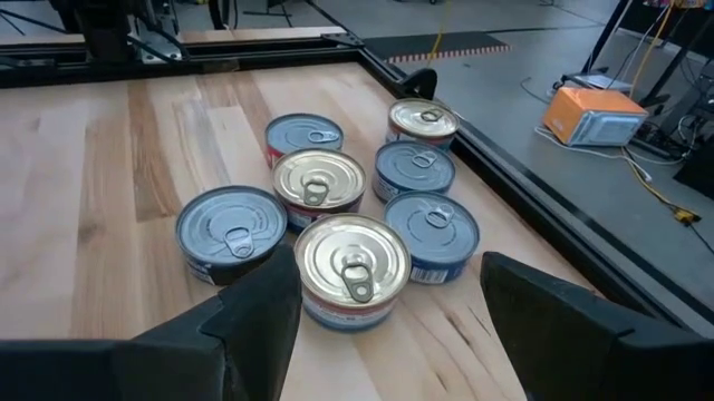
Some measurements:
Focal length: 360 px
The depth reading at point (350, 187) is 32.2 cm.
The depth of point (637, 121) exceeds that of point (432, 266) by 190.7 cm.
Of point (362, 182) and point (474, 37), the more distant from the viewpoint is point (474, 37).
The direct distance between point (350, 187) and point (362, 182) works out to 1.4 cm.
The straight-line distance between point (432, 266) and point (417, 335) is 5.4 cm.
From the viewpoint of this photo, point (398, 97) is 55.0 cm away.
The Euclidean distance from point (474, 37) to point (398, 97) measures 357.2 cm.
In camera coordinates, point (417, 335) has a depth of 27.1 cm.
